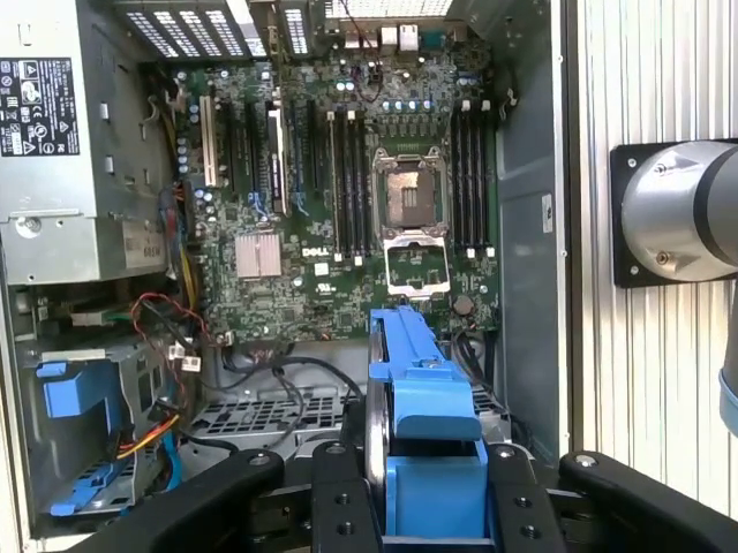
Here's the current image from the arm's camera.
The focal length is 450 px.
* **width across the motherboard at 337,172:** 0.306 meters
